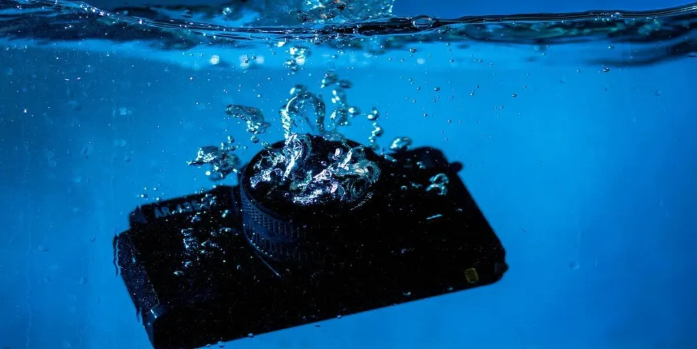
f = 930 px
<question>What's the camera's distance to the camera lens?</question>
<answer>33.8 centimeters</answer>
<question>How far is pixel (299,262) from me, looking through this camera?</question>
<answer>33.1 centimeters</answer>
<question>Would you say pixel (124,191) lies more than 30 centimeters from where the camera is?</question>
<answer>yes</answer>
